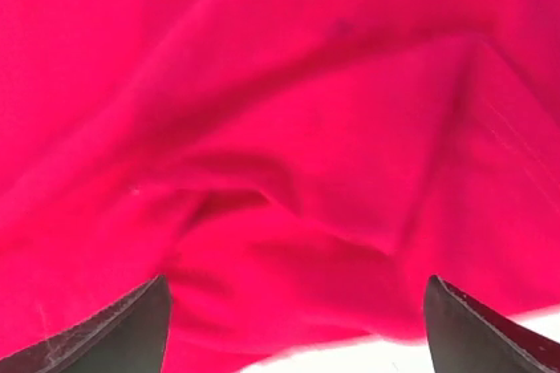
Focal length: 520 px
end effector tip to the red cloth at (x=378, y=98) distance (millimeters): 111
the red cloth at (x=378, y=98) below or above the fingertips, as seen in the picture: above
